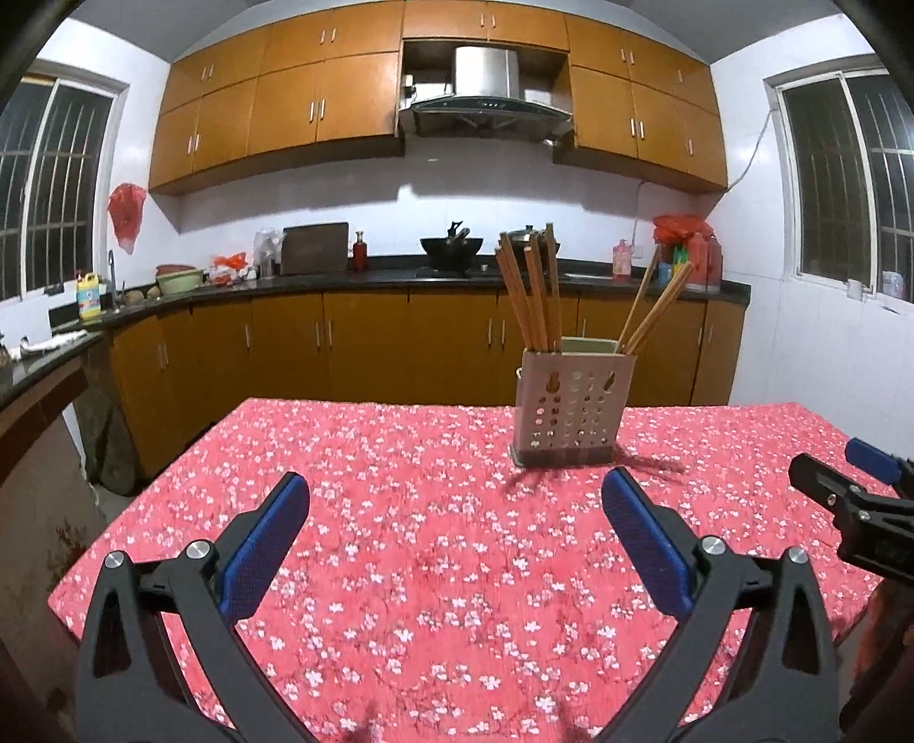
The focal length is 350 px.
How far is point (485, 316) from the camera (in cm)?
151.2
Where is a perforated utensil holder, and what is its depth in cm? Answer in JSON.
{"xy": [572, 395], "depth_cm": 37.8}
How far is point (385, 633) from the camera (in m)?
0.193
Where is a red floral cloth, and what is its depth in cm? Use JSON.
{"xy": [449, 591], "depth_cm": 23.6}
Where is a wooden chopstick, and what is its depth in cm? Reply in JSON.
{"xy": [674, 287], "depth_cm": 31.9}
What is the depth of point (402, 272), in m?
1.680
